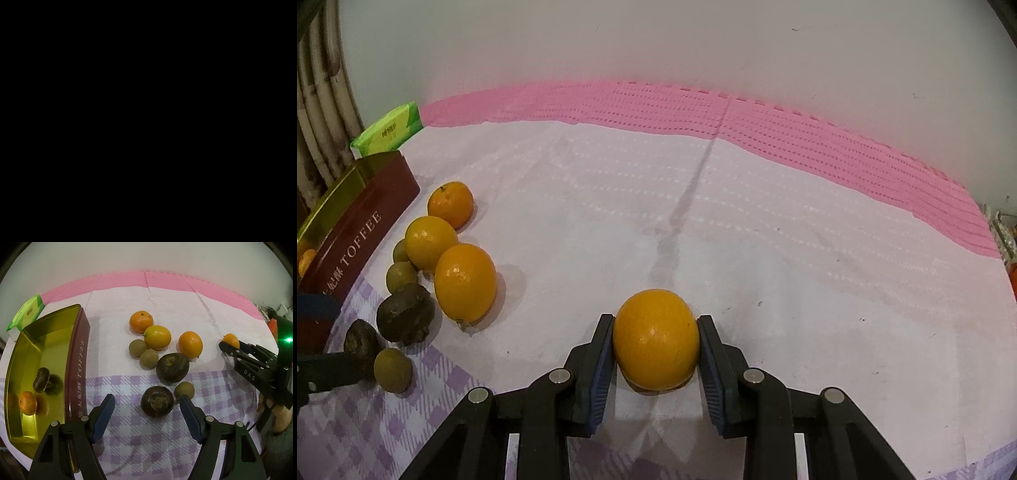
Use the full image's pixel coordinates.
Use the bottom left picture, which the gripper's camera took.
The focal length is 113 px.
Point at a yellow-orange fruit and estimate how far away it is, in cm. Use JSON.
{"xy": [158, 337], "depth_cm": 14.4}
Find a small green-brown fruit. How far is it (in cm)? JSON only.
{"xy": [184, 389], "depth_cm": 12.7}
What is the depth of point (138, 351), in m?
0.147
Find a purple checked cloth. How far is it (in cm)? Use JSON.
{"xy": [139, 439], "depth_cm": 11.5}
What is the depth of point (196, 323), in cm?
20.4
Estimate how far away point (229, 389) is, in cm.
15.2
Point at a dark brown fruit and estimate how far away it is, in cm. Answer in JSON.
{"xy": [157, 401], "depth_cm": 11.8}
